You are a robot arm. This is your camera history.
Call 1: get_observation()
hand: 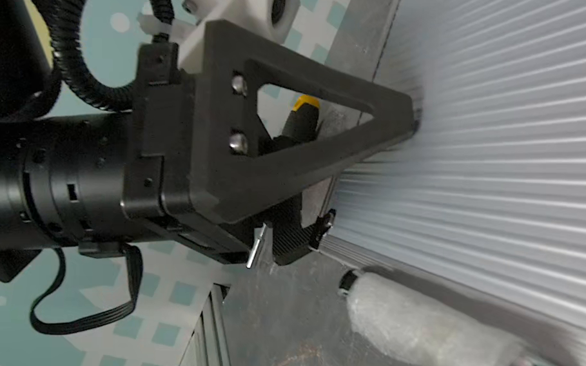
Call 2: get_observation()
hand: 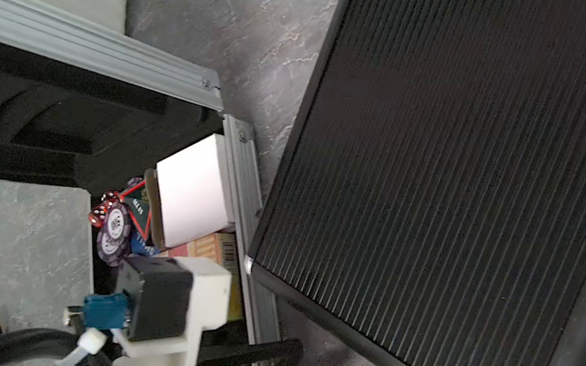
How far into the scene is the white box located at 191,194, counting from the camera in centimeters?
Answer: 37.2 cm
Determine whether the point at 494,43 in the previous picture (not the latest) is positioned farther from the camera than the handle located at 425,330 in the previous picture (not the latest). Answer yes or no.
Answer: yes
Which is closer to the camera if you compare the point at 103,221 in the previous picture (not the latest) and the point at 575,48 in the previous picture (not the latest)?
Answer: the point at 575,48 in the previous picture (not the latest)
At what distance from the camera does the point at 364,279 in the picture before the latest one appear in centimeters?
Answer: 13.2 cm
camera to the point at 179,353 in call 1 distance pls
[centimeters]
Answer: 65.5 cm
